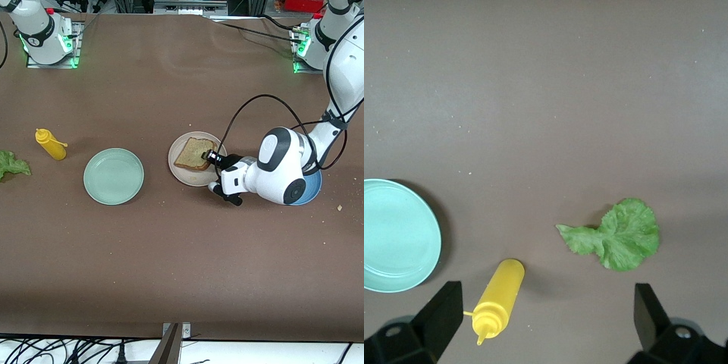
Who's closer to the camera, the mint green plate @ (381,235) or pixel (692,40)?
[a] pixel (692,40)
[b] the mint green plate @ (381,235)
[a] pixel (692,40)
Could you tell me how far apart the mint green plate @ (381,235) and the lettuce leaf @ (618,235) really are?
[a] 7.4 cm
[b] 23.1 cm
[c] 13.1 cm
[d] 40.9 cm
[d] 40.9 cm
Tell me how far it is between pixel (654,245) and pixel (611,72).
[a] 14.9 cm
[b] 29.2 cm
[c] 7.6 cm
[b] 29.2 cm
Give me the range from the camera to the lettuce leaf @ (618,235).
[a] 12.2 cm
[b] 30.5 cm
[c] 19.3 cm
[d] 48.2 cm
[d] 48.2 cm
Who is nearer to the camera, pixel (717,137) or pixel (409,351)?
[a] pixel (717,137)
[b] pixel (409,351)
[b] pixel (409,351)
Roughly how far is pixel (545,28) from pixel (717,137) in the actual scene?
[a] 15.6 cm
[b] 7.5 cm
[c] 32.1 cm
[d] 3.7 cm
[c] 32.1 cm
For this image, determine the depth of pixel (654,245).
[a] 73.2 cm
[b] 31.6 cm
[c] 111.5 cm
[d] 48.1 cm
[d] 48.1 cm
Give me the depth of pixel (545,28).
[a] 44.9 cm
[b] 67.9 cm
[a] 44.9 cm
